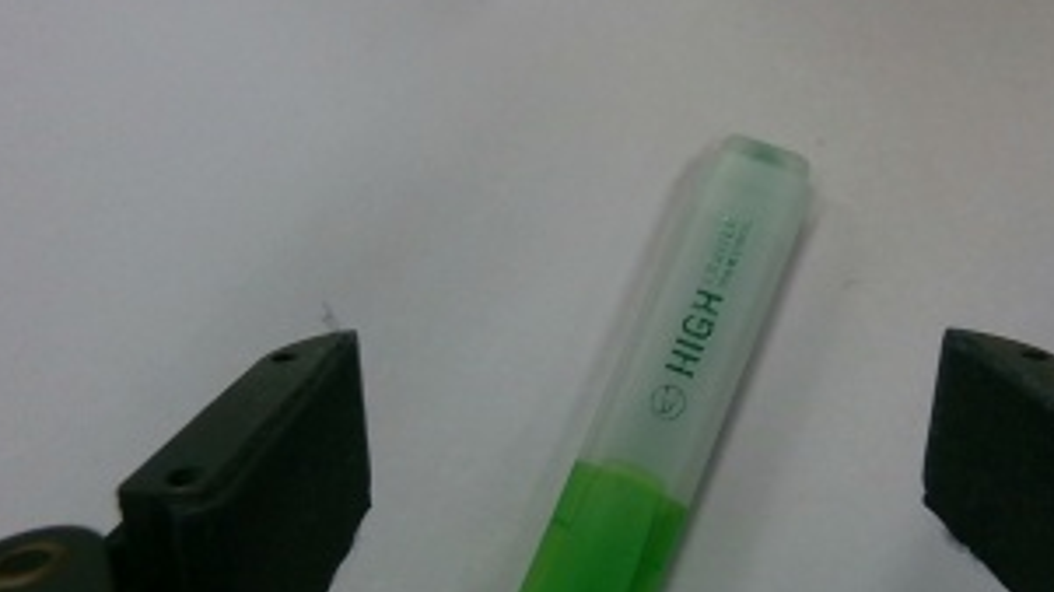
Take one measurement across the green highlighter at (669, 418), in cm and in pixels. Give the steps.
Real span: about 2.5 cm
Opposite edges: (605, 393), (716, 436)
Span in pixels = sqrt((716 - 605)^2 + (436 - 393)^2) = 119 px
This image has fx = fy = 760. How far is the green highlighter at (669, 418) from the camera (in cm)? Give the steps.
Distance = focal length * real span / span in pixels = 760 * 2.5 / 119 = 16.0 cm
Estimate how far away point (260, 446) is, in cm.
7.2
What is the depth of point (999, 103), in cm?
19.0
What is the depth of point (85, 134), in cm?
20.5
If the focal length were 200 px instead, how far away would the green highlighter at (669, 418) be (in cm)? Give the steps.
Distance = focal length * real span / span in pixels = 200 * 2.5 / 119 = 4.2 cm
